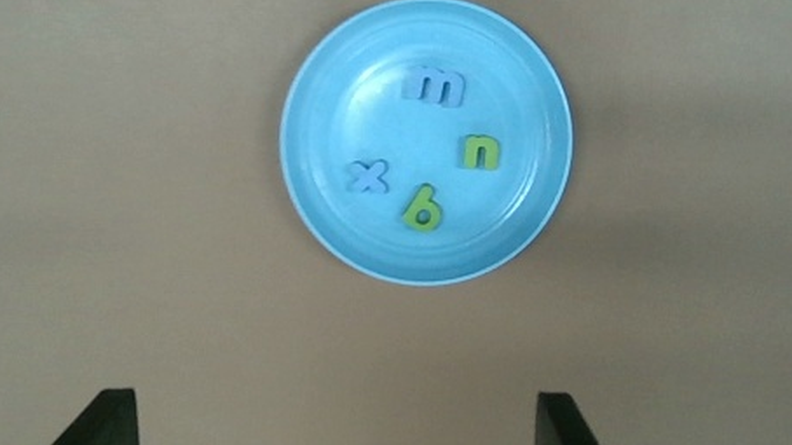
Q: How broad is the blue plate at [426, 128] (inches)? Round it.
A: 8 in
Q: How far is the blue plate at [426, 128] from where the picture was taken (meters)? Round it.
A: 0.48 m
